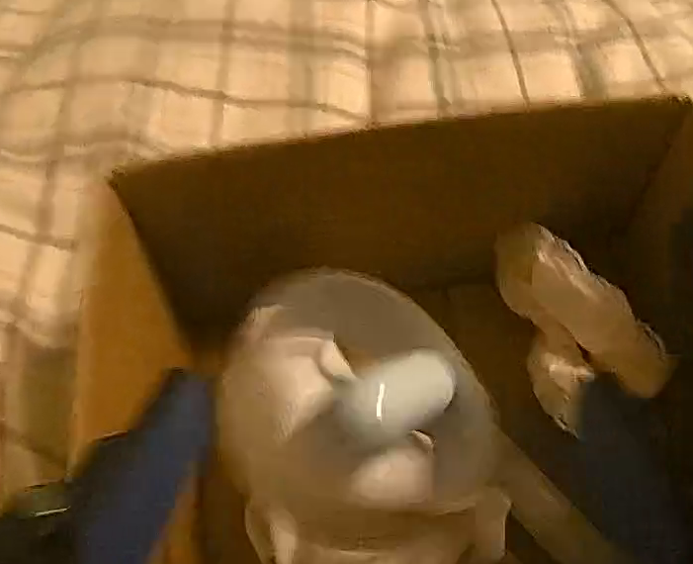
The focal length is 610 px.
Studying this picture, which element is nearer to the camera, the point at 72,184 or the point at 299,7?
the point at 72,184

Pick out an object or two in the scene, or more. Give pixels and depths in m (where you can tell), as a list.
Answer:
- open cardboard box (413,175): 0.211 m
- pale blue case (398,395)

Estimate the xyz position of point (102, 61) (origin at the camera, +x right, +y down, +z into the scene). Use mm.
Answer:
(-151, -128, 331)

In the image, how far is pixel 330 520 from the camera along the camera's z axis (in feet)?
0.558

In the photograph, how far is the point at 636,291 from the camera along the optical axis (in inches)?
9.54

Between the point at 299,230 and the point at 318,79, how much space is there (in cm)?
14.3

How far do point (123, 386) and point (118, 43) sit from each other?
253 millimetres

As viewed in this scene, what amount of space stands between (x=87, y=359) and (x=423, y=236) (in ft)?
0.446

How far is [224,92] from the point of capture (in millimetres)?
322

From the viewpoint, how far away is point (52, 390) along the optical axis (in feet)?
0.780

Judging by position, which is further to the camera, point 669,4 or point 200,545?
point 669,4

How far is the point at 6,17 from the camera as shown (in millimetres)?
362

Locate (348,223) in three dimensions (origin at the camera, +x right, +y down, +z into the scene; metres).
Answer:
(0.001, -0.022, 0.226)

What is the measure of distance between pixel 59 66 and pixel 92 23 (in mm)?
48

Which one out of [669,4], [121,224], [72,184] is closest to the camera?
[121,224]

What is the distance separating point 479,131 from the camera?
0.199 metres

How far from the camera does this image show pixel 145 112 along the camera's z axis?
0.310 meters

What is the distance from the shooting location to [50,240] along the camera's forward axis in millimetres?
270
